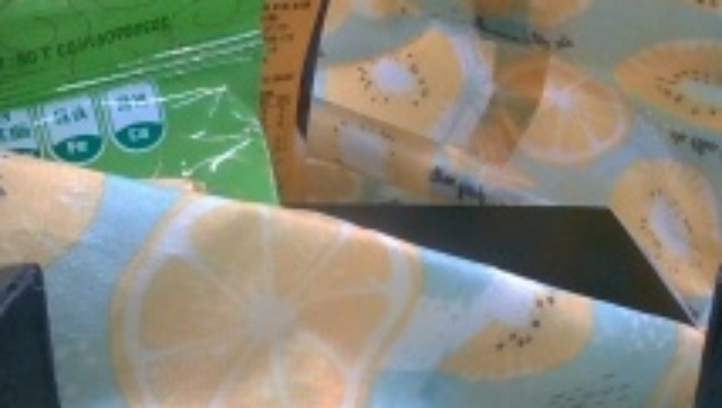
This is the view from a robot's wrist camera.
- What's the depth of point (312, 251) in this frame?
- 0.10 m
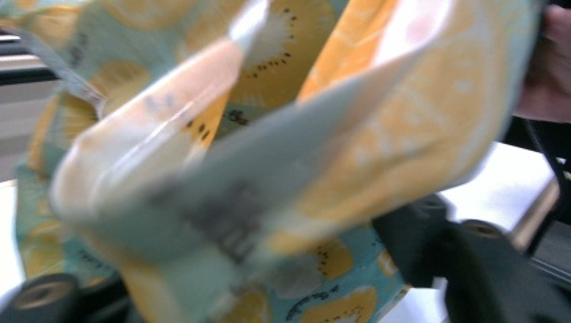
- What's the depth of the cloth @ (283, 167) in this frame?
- 0.06 m
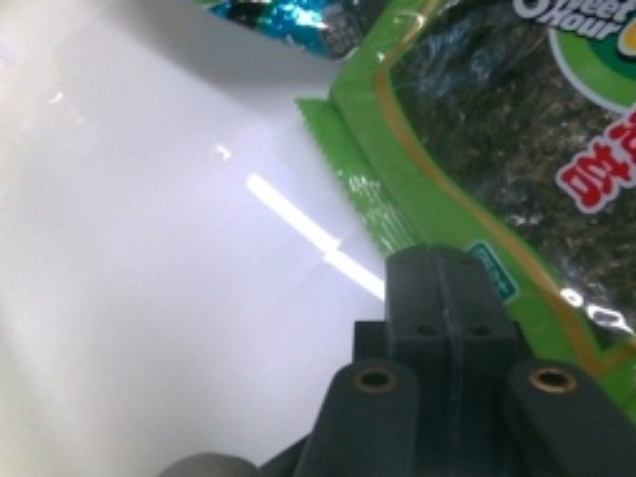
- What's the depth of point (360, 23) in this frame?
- 0.15 m
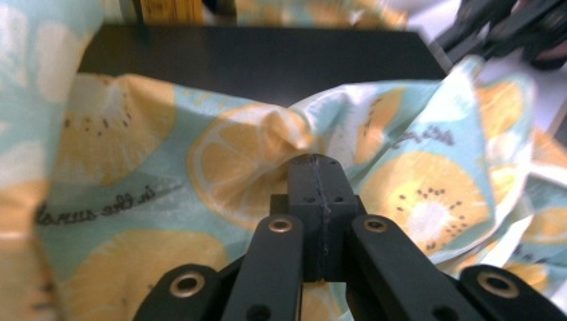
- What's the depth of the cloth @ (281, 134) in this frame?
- 0.10 m
